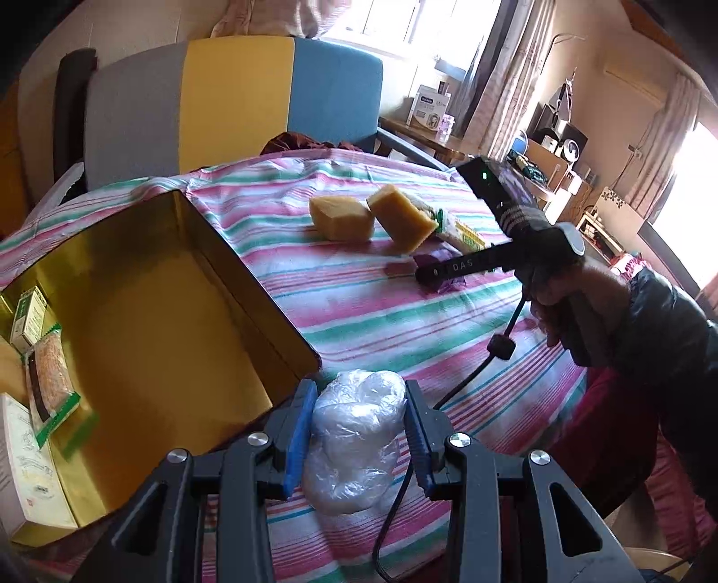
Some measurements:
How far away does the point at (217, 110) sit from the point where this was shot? around 628 millimeters
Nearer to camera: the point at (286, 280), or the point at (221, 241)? the point at (221, 241)
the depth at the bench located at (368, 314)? around 254 millimeters
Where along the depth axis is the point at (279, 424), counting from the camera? around 84 millimeters
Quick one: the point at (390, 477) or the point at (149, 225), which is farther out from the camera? the point at (149, 225)
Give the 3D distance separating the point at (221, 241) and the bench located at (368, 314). around 146 millimeters
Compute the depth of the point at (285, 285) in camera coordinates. around 253 millimeters
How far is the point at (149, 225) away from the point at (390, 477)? around 338 millimeters
